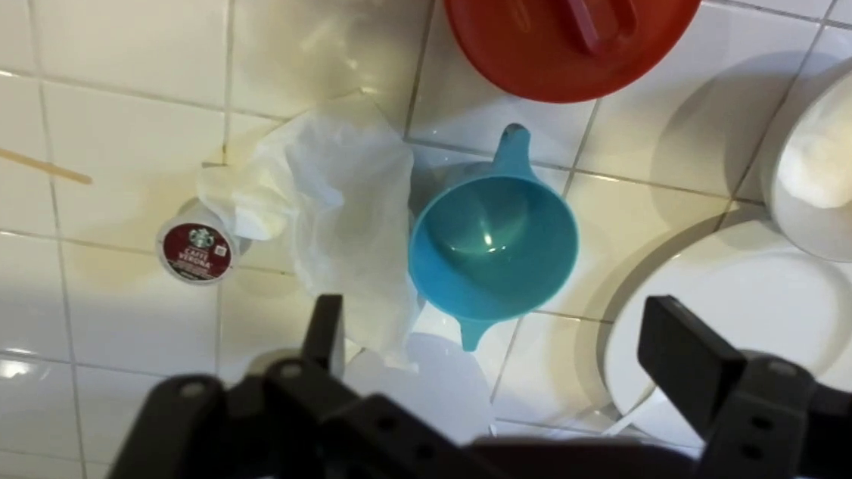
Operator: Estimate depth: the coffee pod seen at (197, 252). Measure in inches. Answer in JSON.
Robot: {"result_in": 13.2}
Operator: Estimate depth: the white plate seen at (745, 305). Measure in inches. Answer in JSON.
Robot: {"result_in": 15.8}
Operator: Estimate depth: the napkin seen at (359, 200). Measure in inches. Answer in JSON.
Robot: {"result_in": 14.6}
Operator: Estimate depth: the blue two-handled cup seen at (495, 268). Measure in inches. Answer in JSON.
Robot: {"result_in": 14.7}
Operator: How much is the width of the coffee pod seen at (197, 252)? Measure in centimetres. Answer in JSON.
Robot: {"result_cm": 4.6}
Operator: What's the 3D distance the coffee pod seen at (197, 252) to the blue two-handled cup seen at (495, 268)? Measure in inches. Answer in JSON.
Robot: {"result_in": 7.5}
